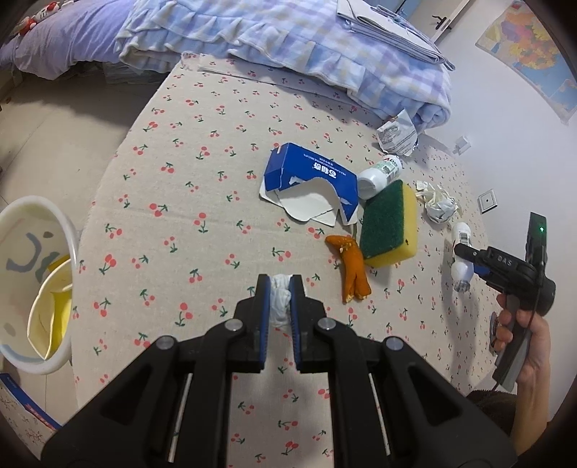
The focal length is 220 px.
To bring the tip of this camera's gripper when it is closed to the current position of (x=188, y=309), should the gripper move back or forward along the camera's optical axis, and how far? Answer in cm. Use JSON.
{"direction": "forward", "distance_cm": 2.1}

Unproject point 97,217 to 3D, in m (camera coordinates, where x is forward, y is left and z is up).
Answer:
(0.147, 0.161, 0.008)

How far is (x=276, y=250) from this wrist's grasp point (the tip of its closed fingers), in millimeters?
69

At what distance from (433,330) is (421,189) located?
23.7cm

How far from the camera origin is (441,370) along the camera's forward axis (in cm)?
20.2

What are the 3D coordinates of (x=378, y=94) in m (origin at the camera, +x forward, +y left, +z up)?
(0.305, -0.170, 0.228)

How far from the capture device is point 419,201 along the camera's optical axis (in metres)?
0.320

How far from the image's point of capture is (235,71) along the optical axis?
11.26 inches

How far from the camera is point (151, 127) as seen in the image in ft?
0.664

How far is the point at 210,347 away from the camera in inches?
2.36

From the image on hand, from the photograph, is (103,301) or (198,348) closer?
(198,348)

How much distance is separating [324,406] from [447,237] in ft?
1.125

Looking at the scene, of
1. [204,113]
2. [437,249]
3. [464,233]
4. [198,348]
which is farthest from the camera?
[437,249]

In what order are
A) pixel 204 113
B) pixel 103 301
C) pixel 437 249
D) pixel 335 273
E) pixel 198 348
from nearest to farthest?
pixel 198 348
pixel 103 301
pixel 335 273
pixel 204 113
pixel 437 249

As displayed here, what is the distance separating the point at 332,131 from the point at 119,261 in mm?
315

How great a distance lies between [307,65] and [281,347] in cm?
37.3

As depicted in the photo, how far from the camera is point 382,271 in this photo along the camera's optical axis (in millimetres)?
232

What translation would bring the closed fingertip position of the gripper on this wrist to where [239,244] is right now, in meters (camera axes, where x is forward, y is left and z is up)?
(0.058, 0.034, 0.020)

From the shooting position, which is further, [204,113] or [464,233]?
[464,233]

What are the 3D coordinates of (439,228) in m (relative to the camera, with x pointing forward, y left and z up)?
(0.316, -0.280, -0.003)

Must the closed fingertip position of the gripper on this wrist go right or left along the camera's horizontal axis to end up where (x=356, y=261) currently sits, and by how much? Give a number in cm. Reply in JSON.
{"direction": "right", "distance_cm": 7.1}

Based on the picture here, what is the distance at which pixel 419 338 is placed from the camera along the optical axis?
21.3 cm

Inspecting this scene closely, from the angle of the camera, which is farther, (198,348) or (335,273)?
(335,273)

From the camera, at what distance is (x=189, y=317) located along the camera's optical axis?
14.9 cm

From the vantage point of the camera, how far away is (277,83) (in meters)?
0.309

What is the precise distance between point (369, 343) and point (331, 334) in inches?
0.60

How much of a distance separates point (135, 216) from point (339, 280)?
0.198 metres
